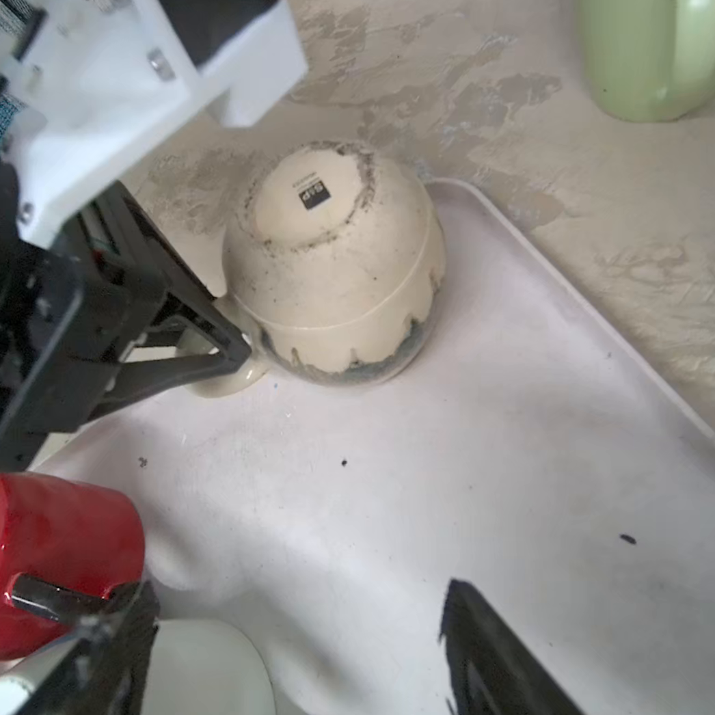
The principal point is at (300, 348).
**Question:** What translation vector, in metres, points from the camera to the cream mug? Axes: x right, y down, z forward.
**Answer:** [0.012, -0.029, 0.172]

